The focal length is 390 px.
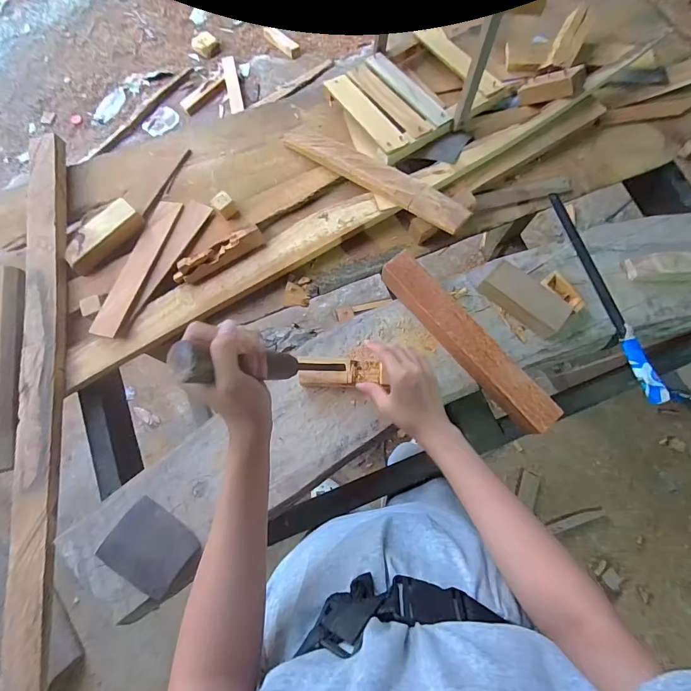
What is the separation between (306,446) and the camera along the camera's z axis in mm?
513

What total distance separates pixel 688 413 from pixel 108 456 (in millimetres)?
1608

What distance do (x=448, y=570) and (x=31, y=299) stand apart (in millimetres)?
699

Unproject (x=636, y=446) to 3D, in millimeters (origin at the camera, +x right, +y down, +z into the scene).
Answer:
(899, 313, 1201)

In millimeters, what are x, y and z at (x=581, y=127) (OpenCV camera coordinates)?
(422, -390, 694)

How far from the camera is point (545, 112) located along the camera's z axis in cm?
65.1

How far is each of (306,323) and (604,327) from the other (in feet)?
3.04

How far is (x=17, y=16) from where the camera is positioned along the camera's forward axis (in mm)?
1786

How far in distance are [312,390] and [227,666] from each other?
0.994 ft

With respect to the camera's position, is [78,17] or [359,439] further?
[78,17]

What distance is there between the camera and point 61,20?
5.818 feet

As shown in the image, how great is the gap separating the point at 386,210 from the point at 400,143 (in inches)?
4.59

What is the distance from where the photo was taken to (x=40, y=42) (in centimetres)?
175.1

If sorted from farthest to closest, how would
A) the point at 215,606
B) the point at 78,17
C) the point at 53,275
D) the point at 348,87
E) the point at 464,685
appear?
the point at 78,17 → the point at 348,87 → the point at 53,275 → the point at 215,606 → the point at 464,685

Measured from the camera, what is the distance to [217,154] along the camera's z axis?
71.5 centimetres

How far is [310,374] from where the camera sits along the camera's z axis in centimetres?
50.8

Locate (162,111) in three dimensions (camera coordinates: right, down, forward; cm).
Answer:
(-73.8, -94.2, 156.7)

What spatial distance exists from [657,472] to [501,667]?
133.4 cm

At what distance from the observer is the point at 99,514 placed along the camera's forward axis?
0.48m

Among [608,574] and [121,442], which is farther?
[608,574]

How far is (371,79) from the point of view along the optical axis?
692 mm

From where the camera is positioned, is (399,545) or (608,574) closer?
(399,545)

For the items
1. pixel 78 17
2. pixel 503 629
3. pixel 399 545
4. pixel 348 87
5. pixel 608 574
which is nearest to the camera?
pixel 503 629
